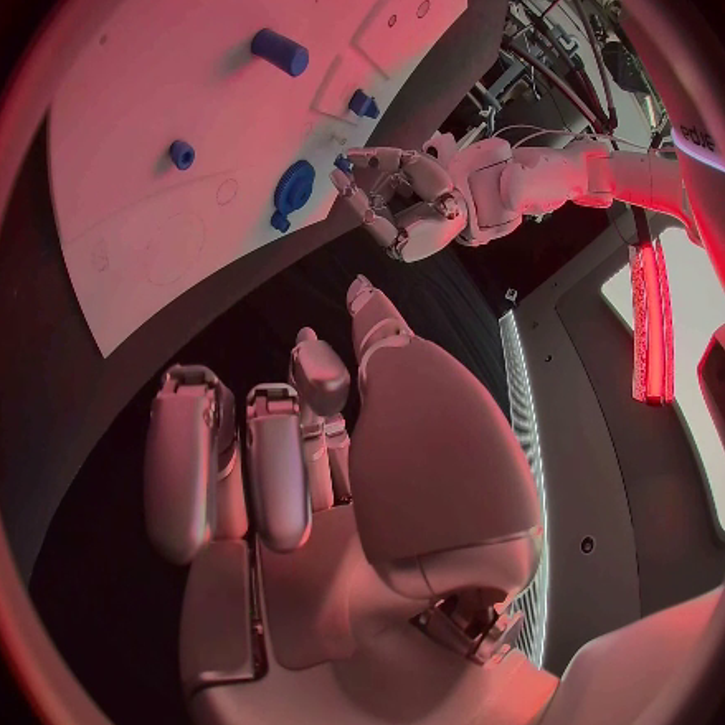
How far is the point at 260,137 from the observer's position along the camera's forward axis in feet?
0.489

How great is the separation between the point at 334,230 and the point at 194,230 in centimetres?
41.1

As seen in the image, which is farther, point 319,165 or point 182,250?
point 319,165

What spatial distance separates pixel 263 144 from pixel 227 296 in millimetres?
195

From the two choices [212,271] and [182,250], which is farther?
[212,271]

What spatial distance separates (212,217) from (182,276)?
0.059 meters

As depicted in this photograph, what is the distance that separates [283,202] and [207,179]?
11.1 cm

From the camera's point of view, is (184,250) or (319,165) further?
(319,165)

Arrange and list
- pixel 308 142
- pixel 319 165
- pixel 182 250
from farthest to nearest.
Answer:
pixel 319 165
pixel 308 142
pixel 182 250

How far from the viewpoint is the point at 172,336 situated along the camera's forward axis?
222 mm

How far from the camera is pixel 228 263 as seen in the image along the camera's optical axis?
0.780 ft

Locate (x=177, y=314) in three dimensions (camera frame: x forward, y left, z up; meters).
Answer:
(0.213, 0.223, 0.048)

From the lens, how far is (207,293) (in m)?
0.248

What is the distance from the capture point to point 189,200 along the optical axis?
131 millimetres

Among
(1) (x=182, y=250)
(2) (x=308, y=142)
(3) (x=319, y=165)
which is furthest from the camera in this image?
(3) (x=319, y=165)

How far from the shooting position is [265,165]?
18.1 cm

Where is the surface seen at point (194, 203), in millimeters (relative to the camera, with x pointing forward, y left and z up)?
(138, 141, 107)

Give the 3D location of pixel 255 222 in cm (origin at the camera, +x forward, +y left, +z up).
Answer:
(23.3, 13.0, 13.7)

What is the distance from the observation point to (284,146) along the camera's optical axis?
0.597 ft

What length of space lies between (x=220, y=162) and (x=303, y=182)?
0.118 m

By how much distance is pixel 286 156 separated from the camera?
195 millimetres

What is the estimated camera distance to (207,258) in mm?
199
